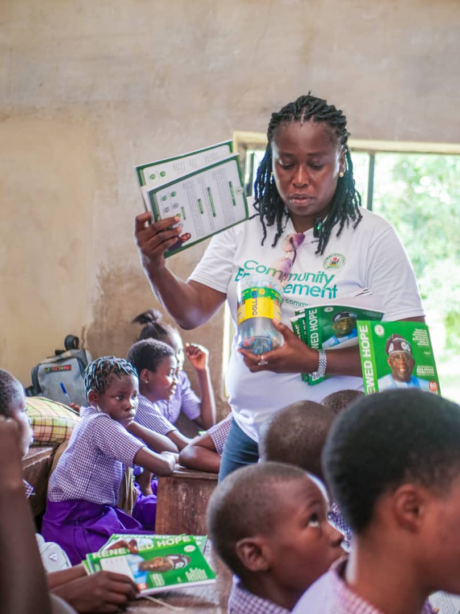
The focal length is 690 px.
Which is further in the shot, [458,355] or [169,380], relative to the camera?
[458,355]

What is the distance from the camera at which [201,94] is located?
4566mm

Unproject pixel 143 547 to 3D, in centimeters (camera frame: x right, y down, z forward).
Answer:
(-19, 54, 155)

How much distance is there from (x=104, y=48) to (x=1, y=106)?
31.9 inches

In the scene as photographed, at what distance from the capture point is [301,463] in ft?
5.15

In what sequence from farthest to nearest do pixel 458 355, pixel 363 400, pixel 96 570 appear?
pixel 458 355 > pixel 96 570 > pixel 363 400

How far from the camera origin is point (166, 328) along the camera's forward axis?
4285mm

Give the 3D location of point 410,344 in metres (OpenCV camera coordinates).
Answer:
(0.43, 0.09, 1.65)

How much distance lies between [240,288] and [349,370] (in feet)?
1.15

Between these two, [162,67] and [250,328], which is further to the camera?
[162,67]

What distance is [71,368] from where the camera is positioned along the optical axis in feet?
14.3

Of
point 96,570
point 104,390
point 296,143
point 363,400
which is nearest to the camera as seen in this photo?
point 363,400

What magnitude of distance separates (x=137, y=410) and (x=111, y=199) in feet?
5.45

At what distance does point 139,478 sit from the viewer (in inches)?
137

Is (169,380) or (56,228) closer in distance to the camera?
(169,380)

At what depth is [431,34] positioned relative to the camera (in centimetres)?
445

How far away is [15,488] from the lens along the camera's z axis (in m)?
1.07

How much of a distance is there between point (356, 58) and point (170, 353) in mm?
2270

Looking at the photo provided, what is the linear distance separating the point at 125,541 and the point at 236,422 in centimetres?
50

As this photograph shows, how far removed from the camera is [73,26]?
4.66m

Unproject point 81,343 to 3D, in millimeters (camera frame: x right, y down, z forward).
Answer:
(-1015, 246, 4727)

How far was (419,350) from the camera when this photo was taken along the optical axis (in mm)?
1653

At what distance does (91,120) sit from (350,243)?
10.7 ft
